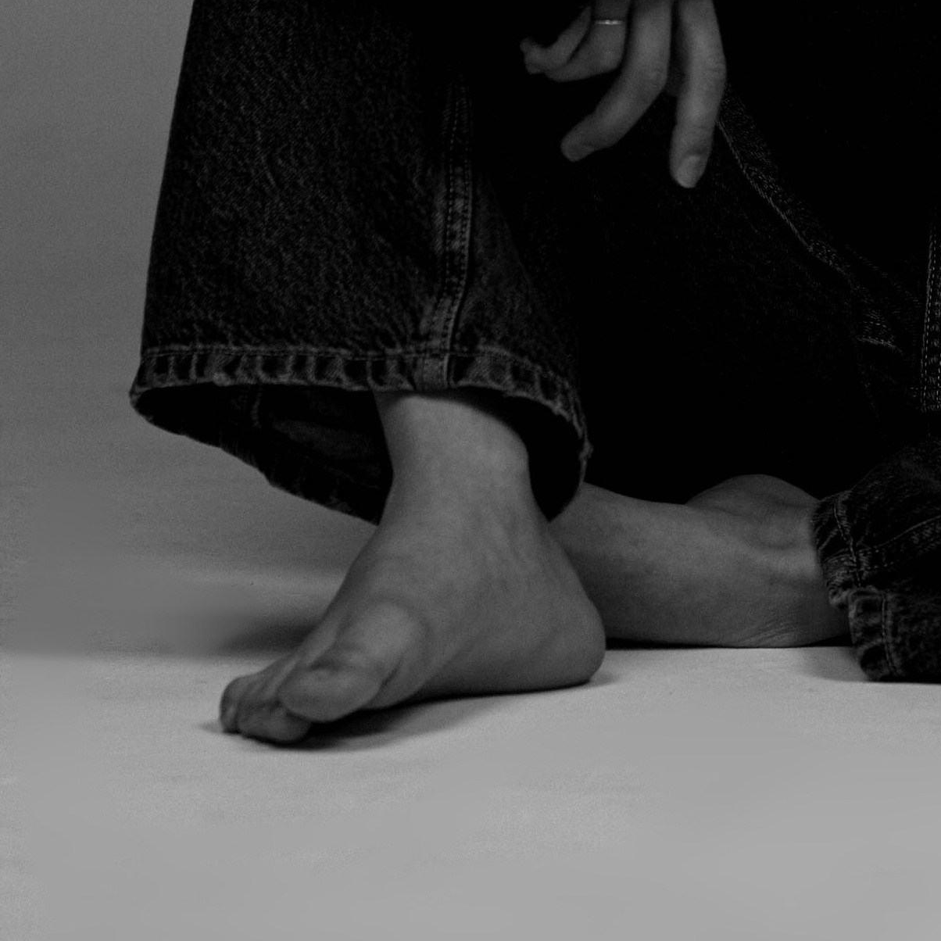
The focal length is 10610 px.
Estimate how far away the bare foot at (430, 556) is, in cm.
406.0
